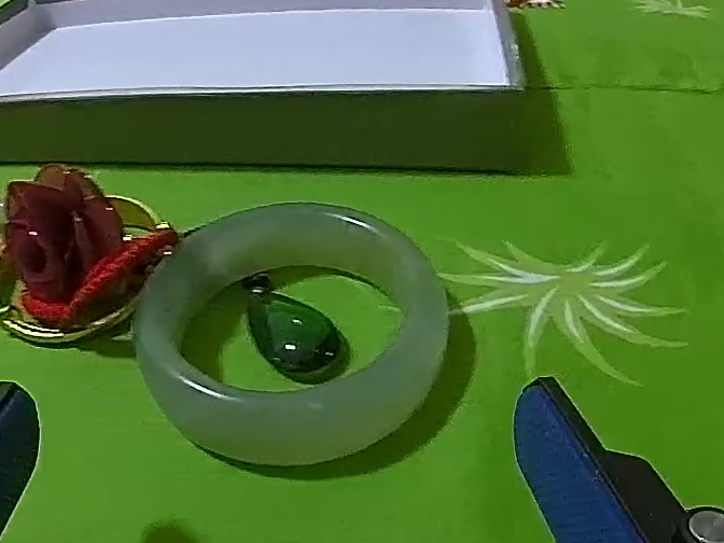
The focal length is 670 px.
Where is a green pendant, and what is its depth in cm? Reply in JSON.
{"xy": [300, 339], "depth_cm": 16.4}
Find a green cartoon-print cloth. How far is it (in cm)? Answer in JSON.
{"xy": [652, 258], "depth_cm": 17.7}
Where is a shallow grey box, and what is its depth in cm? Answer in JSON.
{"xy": [199, 139], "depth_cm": 23.8}
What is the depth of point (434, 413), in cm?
14.7
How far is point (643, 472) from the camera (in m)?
0.080
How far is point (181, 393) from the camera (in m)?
0.141
